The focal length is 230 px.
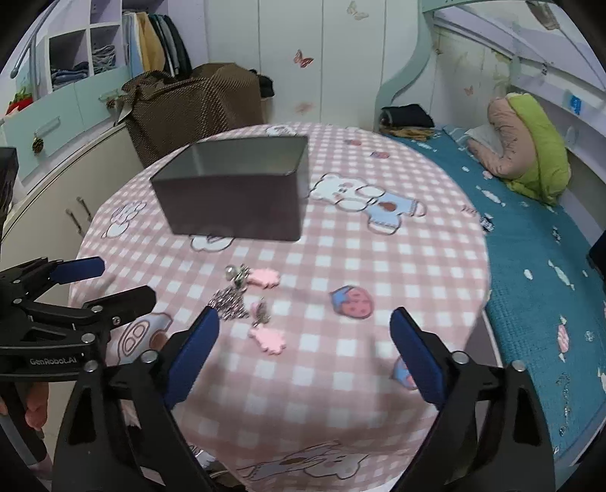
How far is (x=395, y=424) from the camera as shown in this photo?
0.321 feet

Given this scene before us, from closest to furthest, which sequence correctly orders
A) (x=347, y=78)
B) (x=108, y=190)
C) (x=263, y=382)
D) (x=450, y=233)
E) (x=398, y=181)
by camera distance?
(x=263, y=382)
(x=450, y=233)
(x=398, y=181)
(x=108, y=190)
(x=347, y=78)

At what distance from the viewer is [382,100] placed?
1266 millimetres

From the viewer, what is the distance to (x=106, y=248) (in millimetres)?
214

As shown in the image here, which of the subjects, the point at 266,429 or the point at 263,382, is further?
the point at 263,382

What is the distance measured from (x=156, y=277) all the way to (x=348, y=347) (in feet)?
0.57

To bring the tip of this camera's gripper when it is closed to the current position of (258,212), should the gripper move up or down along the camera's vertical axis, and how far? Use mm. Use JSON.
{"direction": "up", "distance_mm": 65}

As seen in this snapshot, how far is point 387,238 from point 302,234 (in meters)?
0.08

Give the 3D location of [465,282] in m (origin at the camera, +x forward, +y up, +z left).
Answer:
(0.165, -0.031, -0.141)

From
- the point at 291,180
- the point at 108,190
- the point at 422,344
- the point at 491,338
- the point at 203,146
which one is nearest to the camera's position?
the point at 422,344

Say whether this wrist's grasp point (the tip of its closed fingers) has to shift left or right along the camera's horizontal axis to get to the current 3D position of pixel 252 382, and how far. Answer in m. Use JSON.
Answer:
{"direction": "left", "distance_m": 0.031}

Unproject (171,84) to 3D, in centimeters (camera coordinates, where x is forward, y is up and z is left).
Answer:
(65.4, 64.4, 52.5)

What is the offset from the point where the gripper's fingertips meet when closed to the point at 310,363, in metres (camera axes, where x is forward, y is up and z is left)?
(0.002, -0.036, -0.004)

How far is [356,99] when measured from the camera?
1.30 m

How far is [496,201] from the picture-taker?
2.479ft

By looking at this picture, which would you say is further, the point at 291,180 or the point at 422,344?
the point at 291,180

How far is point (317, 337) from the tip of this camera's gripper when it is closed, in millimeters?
29

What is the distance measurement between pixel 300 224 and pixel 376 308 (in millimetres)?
96

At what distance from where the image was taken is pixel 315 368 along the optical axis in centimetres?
12.9

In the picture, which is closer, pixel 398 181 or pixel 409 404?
pixel 409 404

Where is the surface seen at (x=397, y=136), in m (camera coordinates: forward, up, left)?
(1.192, 0.653, -0.562)

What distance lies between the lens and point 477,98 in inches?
43.74

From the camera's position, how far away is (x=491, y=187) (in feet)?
2.77

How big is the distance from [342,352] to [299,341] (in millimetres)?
29

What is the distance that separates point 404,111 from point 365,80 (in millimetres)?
339

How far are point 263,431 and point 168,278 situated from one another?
5.86 inches

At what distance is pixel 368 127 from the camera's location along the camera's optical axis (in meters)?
1.44
